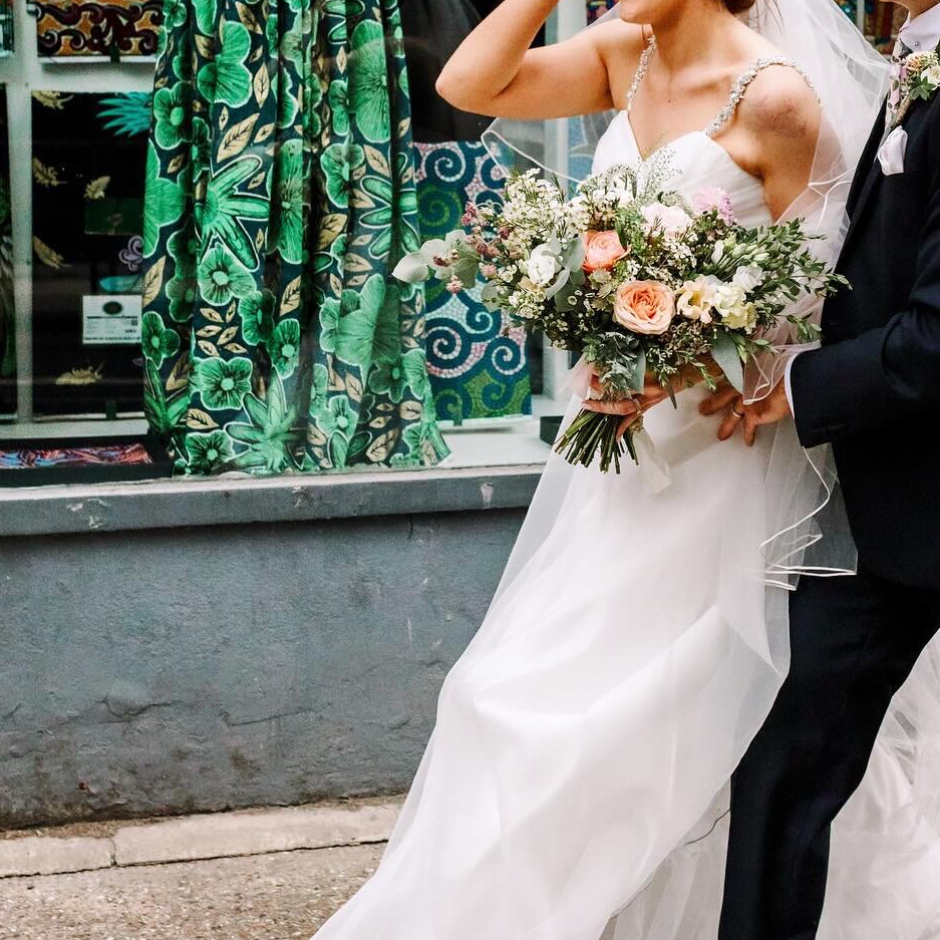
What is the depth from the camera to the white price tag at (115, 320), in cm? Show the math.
Edges: (82, 320), (140, 320)
Actual size parallel to the image plane ≈ 14.4 cm
Size in the image = 140 - 82 = 58 px
Focal length ≈ 2030 px
Distance from the camera = focal length · actual size / size in the image = 2030 · 14.4 / 58 = 504.0 cm
